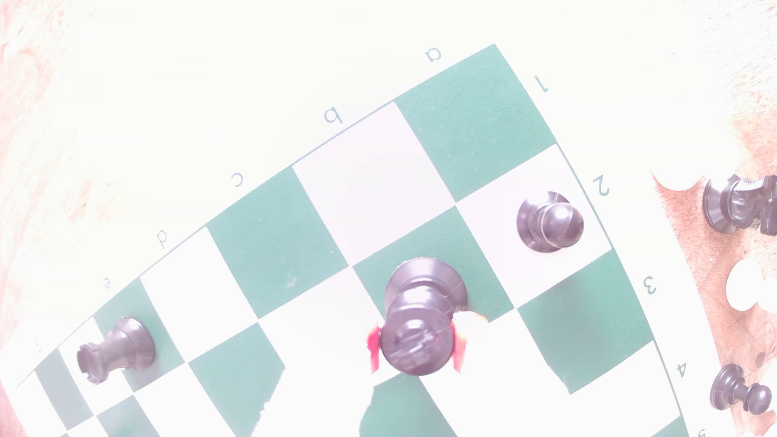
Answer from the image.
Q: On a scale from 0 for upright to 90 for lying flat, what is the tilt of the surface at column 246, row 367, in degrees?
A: Approx. 90°
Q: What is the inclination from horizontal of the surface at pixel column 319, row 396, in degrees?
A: Approx. 0°
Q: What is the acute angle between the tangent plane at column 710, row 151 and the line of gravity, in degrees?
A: Approx. 88°
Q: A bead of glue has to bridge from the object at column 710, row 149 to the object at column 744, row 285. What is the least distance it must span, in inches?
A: Approx. 1.2 in
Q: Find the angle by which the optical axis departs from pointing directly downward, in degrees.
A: Approx. 7°
